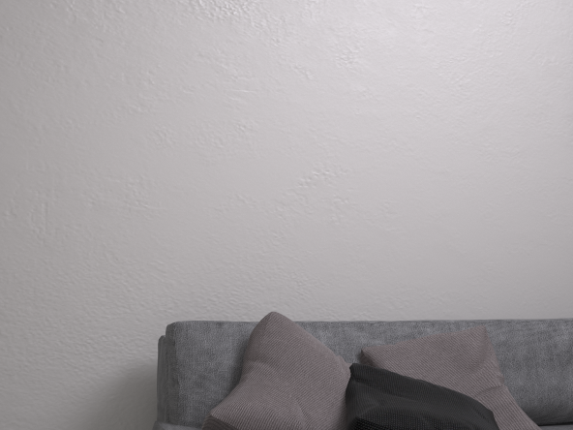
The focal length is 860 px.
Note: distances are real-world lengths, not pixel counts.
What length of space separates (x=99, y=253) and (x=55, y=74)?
536 mm

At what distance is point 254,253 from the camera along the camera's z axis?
2.67m

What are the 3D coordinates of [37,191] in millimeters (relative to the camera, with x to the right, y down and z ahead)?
(-717, -68, 2467)

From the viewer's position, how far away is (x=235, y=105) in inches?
105

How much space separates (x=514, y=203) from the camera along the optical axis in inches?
118

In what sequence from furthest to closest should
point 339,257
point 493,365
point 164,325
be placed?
point 339,257 → point 164,325 → point 493,365

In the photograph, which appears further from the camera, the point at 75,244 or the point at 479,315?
the point at 479,315

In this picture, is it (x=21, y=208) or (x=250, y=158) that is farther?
(x=250, y=158)

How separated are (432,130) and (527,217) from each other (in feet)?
1.55

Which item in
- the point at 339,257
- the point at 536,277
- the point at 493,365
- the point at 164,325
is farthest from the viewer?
the point at 536,277

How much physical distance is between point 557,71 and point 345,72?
822mm

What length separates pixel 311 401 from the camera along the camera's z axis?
2110mm

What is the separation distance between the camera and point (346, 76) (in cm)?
279

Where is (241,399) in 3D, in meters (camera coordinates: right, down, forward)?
(-0.11, 0.44, 2.07)

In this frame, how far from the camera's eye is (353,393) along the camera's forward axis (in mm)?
2106

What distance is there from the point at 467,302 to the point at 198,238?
957 mm

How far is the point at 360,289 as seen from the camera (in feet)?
9.15

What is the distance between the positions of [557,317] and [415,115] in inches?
34.8

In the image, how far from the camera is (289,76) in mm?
2728

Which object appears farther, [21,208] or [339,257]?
[339,257]

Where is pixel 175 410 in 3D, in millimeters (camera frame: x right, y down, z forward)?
(-290, 510, 2243)

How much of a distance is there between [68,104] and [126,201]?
0.33 metres

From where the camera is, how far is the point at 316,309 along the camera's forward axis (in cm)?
274
